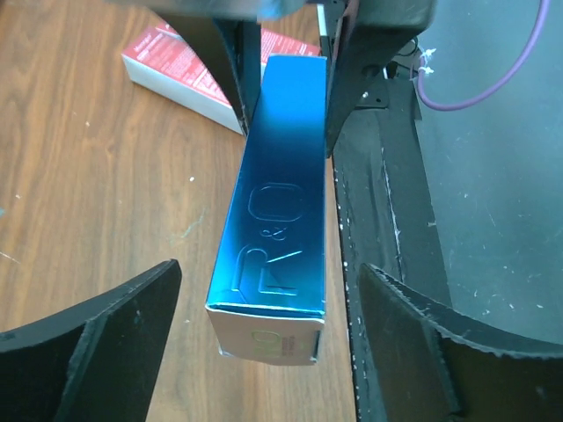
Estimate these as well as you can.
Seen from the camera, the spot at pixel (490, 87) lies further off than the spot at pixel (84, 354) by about 40.1 centimetres.
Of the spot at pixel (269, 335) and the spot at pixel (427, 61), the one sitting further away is the spot at pixel (427, 61).
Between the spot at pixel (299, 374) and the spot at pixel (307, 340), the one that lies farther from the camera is the spot at pixel (299, 374).
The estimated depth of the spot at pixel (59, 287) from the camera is 32.0 centimetres.
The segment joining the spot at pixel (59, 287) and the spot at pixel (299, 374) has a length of 24.1 centimetres.
